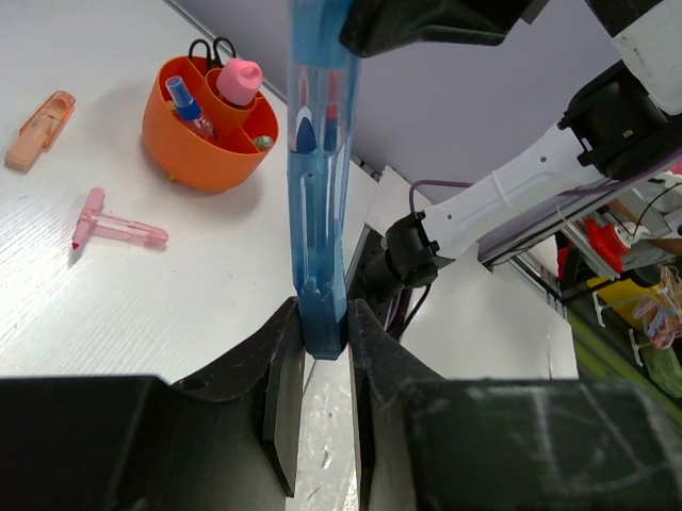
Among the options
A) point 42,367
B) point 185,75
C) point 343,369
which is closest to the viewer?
point 343,369

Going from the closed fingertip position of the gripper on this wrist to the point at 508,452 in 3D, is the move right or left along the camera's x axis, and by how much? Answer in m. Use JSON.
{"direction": "right", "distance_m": 0.018}

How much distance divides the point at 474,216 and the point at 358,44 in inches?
16.77

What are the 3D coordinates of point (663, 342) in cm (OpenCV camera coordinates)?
(247.6, 62.8, 319.7)

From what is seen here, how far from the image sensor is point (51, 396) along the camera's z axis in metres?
0.034

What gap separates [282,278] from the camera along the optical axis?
53.9 centimetres

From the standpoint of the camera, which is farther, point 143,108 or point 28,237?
point 143,108

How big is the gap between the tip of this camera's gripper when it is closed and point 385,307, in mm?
475

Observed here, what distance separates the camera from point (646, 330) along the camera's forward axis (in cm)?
333.9

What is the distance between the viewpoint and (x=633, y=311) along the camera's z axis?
133.09 inches

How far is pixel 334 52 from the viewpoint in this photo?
7.7 centimetres

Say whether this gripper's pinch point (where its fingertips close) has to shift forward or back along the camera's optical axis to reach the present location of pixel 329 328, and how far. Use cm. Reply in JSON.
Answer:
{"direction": "back", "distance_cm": 2.7}

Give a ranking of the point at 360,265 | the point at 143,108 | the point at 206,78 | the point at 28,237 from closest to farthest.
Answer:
1. the point at 28,237
2. the point at 206,78
3. the point at 143,108
4. the point at 360,265

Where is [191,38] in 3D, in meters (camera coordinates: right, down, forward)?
(-0.242, -0.352, 0.653)

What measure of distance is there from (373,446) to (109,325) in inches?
16.59

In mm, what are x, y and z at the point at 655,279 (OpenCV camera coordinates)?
(1433, 83, 1894)

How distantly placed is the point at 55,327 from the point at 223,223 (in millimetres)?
218

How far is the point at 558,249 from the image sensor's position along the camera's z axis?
1204 millimetres

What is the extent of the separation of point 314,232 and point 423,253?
1.389 ft

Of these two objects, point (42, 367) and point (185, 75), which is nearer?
point (42, 367)

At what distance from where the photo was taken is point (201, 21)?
0.723 metres

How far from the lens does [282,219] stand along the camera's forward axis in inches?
23.18

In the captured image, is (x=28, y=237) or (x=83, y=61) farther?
(x=83, y=61)

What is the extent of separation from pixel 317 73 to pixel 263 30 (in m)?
0.742

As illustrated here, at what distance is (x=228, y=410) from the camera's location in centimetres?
4.4

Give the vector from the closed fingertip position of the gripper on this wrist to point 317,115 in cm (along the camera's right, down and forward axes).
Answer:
(0.0, -4.6, -6.5)

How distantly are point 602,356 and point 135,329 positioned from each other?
3.316 meters
